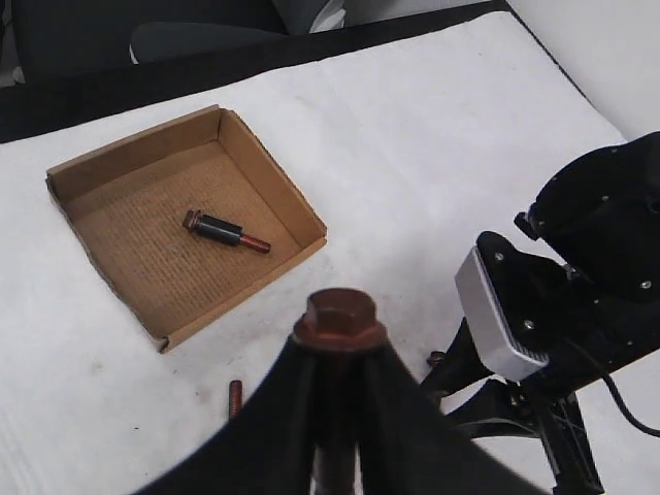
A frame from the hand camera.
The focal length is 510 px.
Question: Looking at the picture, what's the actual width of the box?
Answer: ~16.6 cm

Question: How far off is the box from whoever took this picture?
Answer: ~40.5 cm

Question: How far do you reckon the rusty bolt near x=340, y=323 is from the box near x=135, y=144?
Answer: ~35.2 cm

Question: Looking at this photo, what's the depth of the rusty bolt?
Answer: ~10.1 cm

